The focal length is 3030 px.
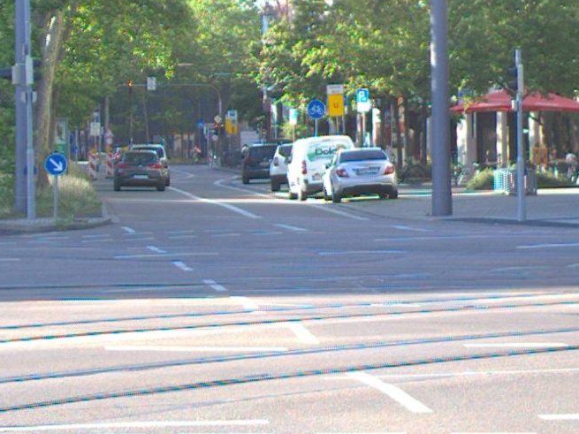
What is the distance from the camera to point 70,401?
1877 centimetres

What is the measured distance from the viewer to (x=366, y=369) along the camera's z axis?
69.6 feet

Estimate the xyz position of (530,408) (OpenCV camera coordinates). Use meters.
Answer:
(1.42, 1.12, 17.84)

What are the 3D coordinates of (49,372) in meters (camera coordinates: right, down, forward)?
(-1.66, 1.07, 20.95)

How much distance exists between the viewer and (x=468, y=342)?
2392cm

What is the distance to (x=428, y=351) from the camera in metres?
22.8

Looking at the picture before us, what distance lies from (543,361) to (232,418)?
4.79 metres

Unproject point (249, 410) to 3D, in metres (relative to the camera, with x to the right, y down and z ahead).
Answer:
(-0.23, 1.14, 17.92)

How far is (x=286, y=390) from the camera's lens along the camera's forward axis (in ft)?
63.4

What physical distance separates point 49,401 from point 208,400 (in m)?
0.99

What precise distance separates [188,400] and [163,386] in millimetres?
1320

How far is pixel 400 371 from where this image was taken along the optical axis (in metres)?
20.8

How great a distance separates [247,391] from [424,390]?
4.02ft

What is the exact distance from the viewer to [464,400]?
60.0 ft

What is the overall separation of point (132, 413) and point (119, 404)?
28.7 inches

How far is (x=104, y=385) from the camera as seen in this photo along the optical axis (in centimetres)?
1997

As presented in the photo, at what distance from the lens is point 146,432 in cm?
1647
